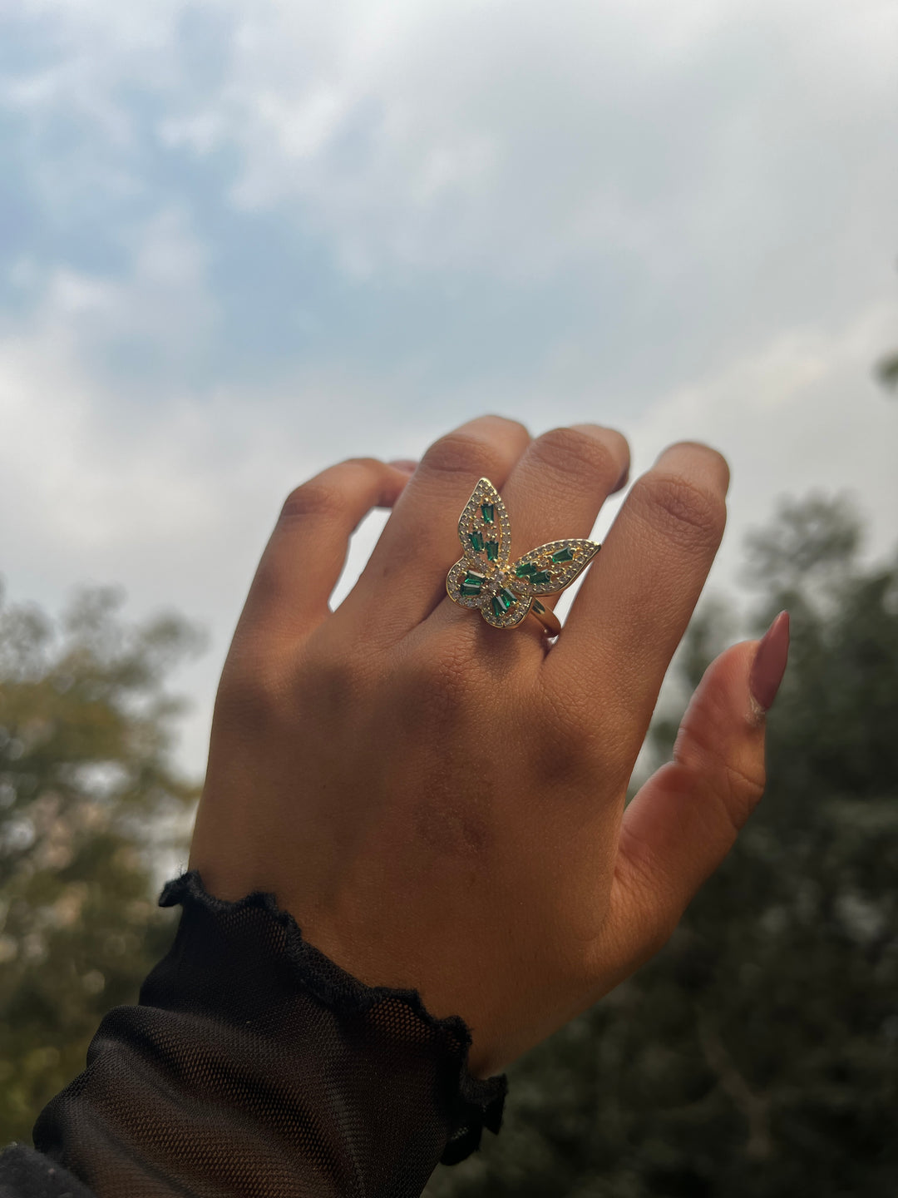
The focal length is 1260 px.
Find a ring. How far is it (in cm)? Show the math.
Location: (506, 576)
Edge pixels: (459, 528), (560, 626)
Span in the image = sqrt((560 - 459)^2 + (626 - 528)^2) = 141 px
True span: about 2.8 cm
Depth = focal length * true span / span in the image = 1260 * 2.8 / 141 = 25.0 cm
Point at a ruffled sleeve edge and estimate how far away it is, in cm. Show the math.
Location: (361, 999)
Edge pixels: (188, 870), (500, 1116)
Span in the image = sqrt((500 - 188)^2 + (1116 - 870)^2) = 397 px
True span: about 7.0 cm
Depth = focal length * true span / span in the image = 1260 * 7.0 / 397 = 22.2 cm
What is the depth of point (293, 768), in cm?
24.4
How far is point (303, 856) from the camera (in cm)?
23.5
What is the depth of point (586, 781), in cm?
23.6
